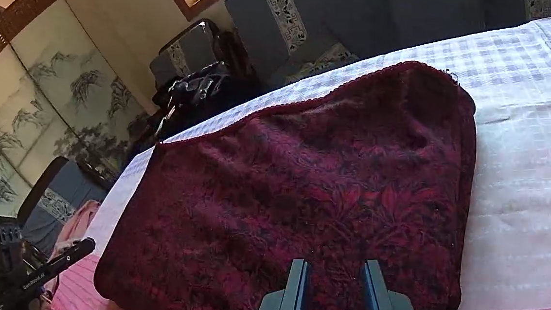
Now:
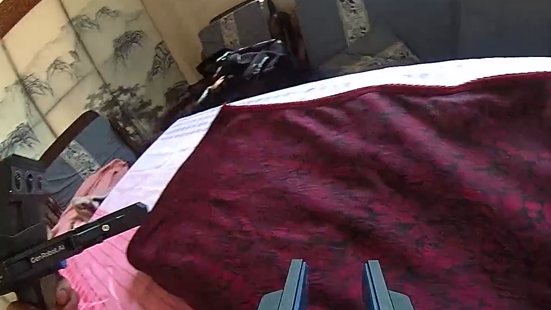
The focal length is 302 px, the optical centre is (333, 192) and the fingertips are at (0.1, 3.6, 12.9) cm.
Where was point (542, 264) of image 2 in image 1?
[376, 249]
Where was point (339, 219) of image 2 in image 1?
[223, 234]
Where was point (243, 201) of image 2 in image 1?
[167, 228]
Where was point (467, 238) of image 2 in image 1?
[312, 234]
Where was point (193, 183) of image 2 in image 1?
[136, 217]
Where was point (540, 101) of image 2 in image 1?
[394, 94]
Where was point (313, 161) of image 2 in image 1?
[214, 187]
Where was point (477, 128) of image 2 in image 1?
[337, 132]
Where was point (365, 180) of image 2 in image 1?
[243, 197]
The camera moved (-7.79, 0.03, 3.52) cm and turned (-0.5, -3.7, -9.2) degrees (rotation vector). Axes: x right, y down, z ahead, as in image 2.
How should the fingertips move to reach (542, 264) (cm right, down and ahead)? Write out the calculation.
In image 1: (376, 249)
Lens distortion: too large to triangulate
Estimated depth ≈ 12.8 cm
Right of the camera ≈ 11.1 cm
Down from the camera ≈ 3.8 cm
From the fingertips = (right, down, depth) − fingertips = (11.1, 3.8, 12.8) − (0.1, 3.6, 12.9) = (11.0, 0.2, -0.1) cm
Between the fingers? no
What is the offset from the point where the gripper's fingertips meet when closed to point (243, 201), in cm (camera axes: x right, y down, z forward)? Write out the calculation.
In image 1: (167, 228)
Lens distortion: too large to triangulate
Estimated depth ≈ 24.7 cm
Right of the camera = (x − centre x) × depth ÷ focal length = (243 − 333) × 24.7 ÷ 302 = -7.4 cm
Down from the camera = (y − centre y) × depth ÷ focal length = (201 − 192) × 24.7 ÷ 302 = 0.7 cm
From the fingertips = (right, down, depth) − fingertips = (-7.4, 0.7, 24.7) − (0.1, 3.6, 12.9) = (-7.5, -2.9, 11.8) cm
Between the fingers? no
